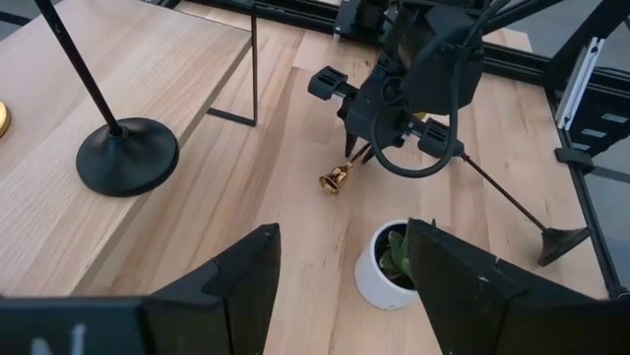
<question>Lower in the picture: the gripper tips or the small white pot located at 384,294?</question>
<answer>In the picture, the small white pot located at 384,294 appears lower than the gripper tips.</answer>
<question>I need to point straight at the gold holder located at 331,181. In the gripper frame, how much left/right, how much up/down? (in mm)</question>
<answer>Move the gripper 6 millimeters right and 83 millimeters down.</answer>
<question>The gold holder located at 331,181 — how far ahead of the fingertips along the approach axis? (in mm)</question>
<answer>279 millimeters forward.</answer>
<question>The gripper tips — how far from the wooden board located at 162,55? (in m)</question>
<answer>About 0.284 meters straight-line.</answer>
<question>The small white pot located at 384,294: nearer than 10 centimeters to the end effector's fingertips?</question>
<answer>no</answer>
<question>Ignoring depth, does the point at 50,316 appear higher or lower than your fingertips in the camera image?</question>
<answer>In the camera image, the point at 50,316 appears lower than the fingertips.</answer>
